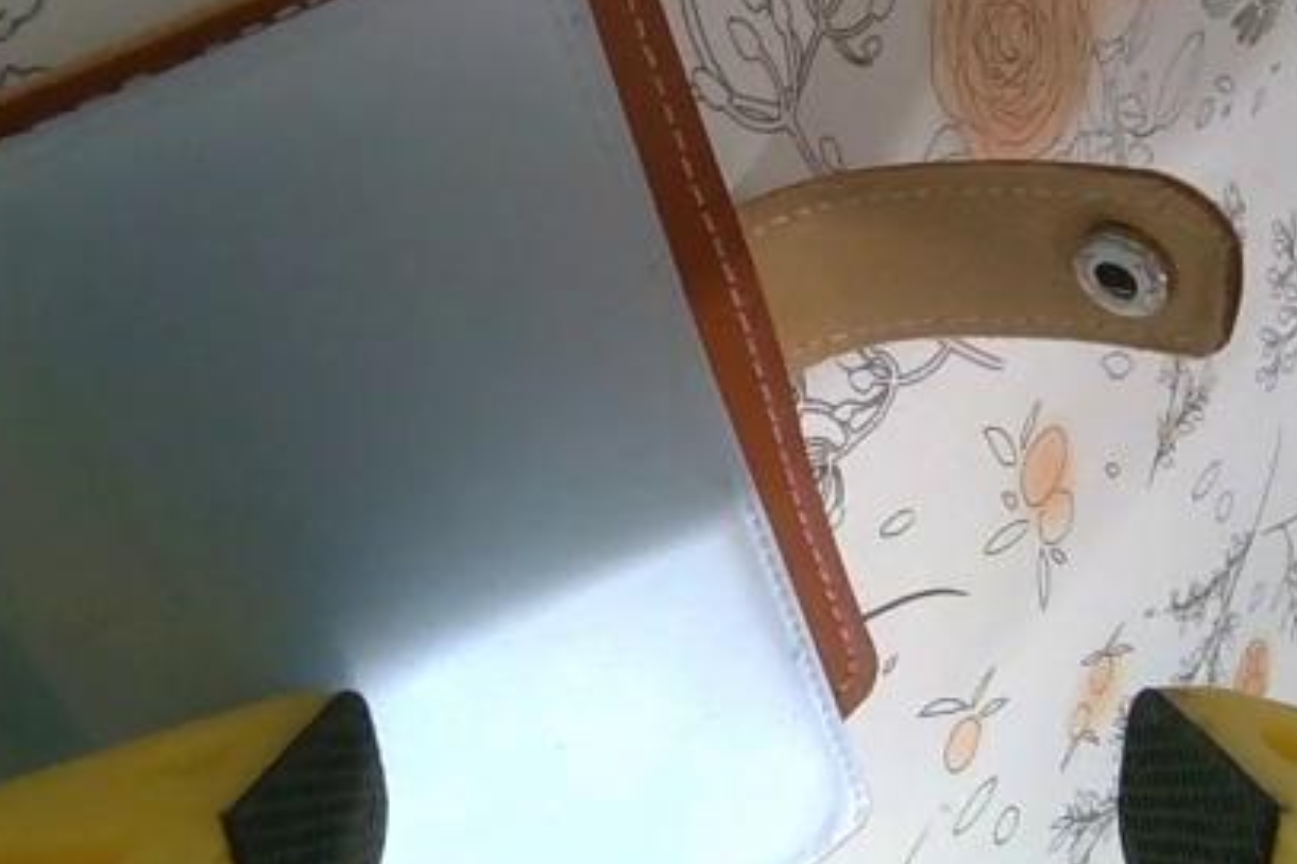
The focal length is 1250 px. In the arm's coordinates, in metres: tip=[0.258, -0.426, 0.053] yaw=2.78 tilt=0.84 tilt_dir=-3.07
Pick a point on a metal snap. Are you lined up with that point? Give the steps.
Metal snap: at (1120, 266)
Spot straight below the gripper: (553, 652)
Gap right in the image ≈ 0.050 m
Gap up in the image ≈ 0.032 m
Image right, in the arm's axes = (cos(yaw), sin(yaw)) = (cos(2.78), sin(2.78)) = (-0.935, 0.354)
Image up, in the arm's axes = (-sin(yaw), cos(yaw)) = (-0.354, -0.935)
Move = gap right × image right + gap up × image up = 0.050 × (-0.935, 0.354) + 0.032 × (-0.354, -0.935) = (-0.058, -0.012) m
New position = tip + move = (0.258, -0.426) + (-0.058, -0.012) = (0.200, -0.438) m
Length of the move = √((-0.058)² + (-0.012)²) = 0.059 m
Lined up (within 0.02 m)? 0.059 ≥ 0.02, so no
